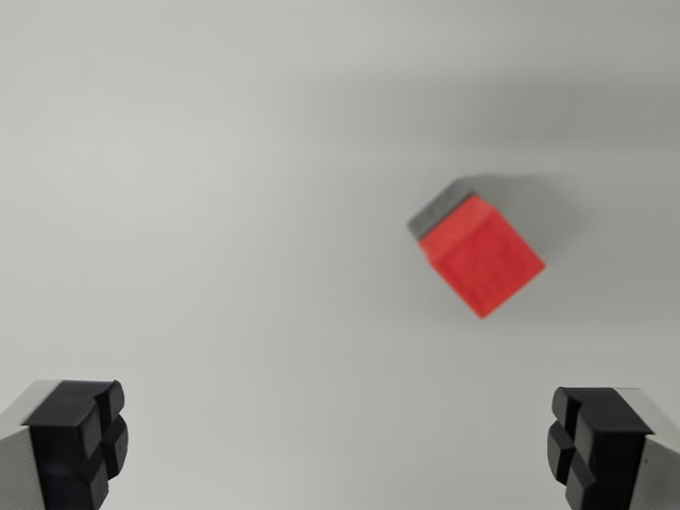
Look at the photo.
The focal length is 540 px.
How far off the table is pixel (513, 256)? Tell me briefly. Its height is 10.2 cm.
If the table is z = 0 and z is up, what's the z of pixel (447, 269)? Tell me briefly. Its height is 10.2 cm.
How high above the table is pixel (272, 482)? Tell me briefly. It's 0.0 cm up.
